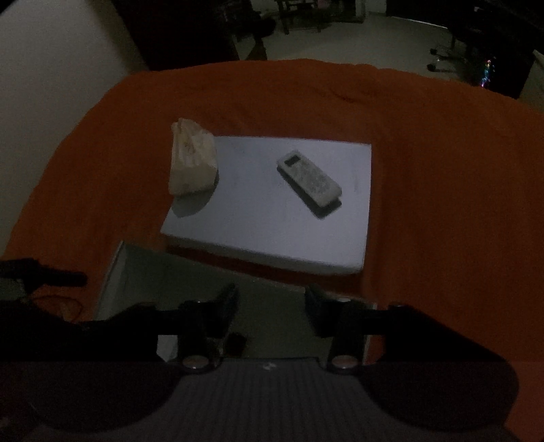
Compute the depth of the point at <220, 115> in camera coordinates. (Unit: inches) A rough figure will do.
25 inches
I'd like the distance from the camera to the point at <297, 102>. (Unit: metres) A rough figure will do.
0.59 metres
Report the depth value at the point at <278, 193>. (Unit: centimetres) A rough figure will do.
43 centimetres
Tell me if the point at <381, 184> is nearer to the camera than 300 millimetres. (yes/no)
no
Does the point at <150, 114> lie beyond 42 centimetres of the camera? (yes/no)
yes
